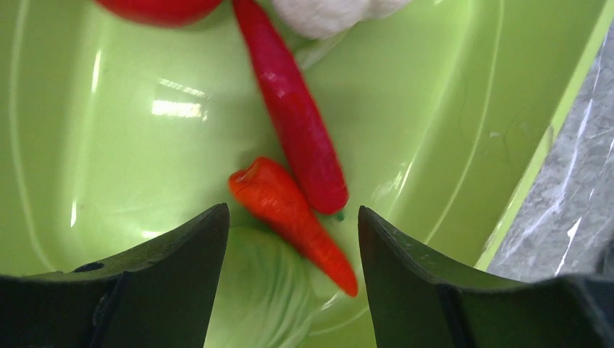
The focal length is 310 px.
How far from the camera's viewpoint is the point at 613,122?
0.271m

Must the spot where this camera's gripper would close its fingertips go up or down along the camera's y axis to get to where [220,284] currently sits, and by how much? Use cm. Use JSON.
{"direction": "down", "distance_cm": 3.9}

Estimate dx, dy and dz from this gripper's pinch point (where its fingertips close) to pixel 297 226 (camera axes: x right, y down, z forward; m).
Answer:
(0.000, 0.016, 0.055)

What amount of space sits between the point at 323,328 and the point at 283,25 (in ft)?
0.755

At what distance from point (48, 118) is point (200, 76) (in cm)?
8.9

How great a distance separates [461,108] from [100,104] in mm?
241

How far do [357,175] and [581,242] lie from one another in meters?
0.252

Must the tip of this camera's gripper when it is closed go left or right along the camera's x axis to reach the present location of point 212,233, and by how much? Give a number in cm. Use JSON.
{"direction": "left", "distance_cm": 3.0}

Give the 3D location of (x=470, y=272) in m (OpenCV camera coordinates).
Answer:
(0.040, 0.023, 0.075)

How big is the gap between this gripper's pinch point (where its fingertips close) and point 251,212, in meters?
0.059

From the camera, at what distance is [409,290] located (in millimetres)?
76

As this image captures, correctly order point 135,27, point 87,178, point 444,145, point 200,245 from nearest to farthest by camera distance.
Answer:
point 200,245 < point 135,27 < point 87,178 < point 444,145

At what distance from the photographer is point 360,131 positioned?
22.9 cm

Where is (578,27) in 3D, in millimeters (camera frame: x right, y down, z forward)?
(142, -77, 161)

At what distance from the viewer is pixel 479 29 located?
21.5 cm

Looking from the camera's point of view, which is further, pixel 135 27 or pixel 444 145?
pixel 444 145

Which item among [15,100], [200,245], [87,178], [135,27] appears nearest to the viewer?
[200,245]

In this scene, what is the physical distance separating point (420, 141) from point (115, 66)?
21.3 cm

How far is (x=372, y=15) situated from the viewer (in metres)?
0.156

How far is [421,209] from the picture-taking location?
23.4 centimetres

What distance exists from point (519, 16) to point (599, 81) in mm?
132

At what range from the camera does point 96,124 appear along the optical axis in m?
0.196

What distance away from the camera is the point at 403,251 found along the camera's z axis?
0.294 ft

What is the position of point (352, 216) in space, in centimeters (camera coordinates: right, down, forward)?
(3.7, 3.2, 24.7)

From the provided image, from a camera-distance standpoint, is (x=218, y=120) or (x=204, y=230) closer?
(x=204, y=230)

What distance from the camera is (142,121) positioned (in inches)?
7.92
